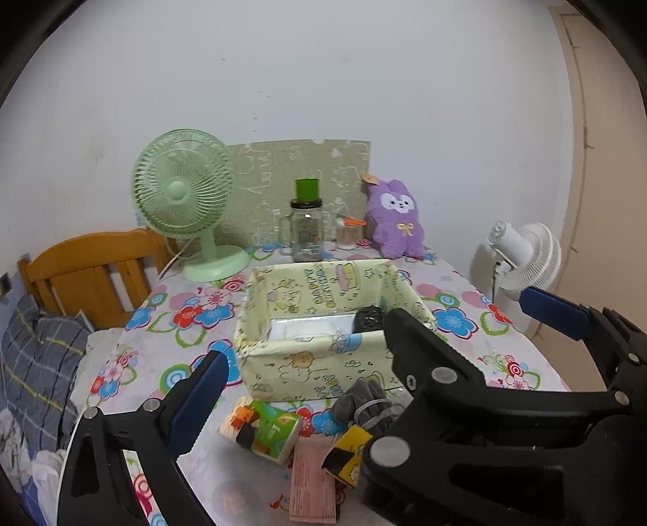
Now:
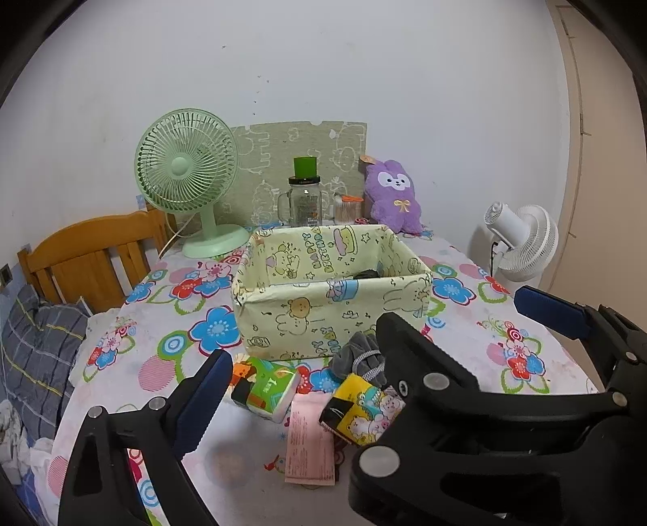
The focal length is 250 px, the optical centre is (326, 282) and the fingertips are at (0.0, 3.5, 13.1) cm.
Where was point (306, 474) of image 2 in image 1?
[309, 514]
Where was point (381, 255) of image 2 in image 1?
[385, 291]
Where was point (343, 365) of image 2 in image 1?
[344, 413]
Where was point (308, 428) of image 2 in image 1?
[311, 471]
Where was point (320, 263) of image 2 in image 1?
[322, 298]
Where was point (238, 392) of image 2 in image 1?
[242, 436]
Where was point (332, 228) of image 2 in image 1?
[334, 264]
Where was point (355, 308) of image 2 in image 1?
[358, 357]
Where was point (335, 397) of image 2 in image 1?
[337, 448]
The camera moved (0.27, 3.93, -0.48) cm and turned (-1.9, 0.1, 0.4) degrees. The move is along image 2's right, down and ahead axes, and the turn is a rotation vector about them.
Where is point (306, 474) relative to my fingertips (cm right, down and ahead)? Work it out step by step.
In image 1: (309, 514)
Lens distortion: too large to triangulate
Depth: about 15.2 cm
Right of the camera: about -1.6 cm
Down from the camera: about 15.0 cm
Offset = (right, down, depth) - fingertips = (-1.6, 15.0, 15.2) - (0.0, 3.5, 13.1) = (-1.6, 11.5, 2.1) cm
If I closed now, would that point be between the fingertips? no
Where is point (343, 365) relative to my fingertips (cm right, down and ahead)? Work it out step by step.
In image 1: (344, 413)
Lens distortion: too large to triangulate
Depth: about 21.8 cm
Right of the camera: about 1.5 cm
Down from the camera: about 7.5 cm
Offset = (right, down, depth) - fingertips = (1.5, 7.5, 21.8) - (0.0, 3.5, 13.1) = (1.5, 4.0, 8.7) cm
If I closed now, would that point be between the fingertips? no
